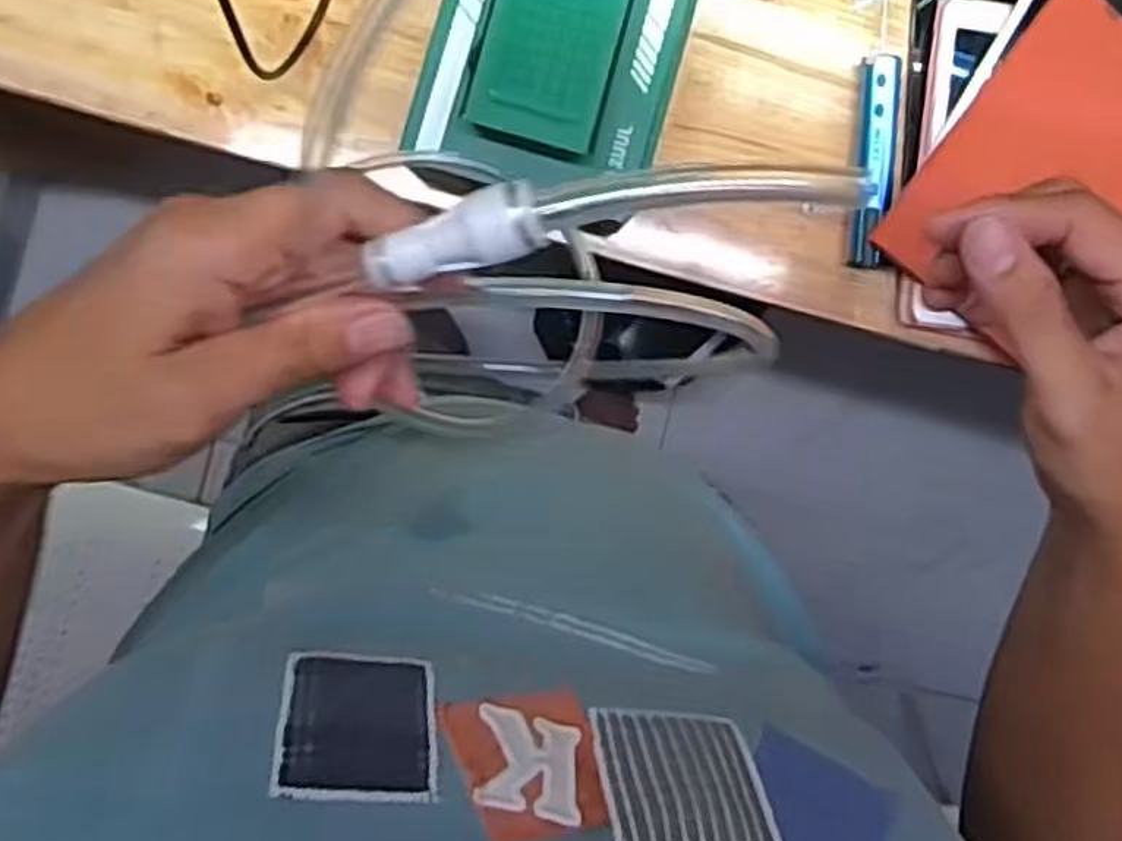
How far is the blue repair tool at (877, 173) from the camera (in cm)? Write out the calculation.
Edge pixels: (884, 53), (868, 268)
True size across the view ≈ 16.0 cm
Size in pixels = sqrt((884 - 868)^2 + (268 - 53)^2) = 216 px
Focal length ≈ 1010 px
Distance = focal length * true size / size in pixels = 1010 * 16.0 / 216 = 74.8 cm
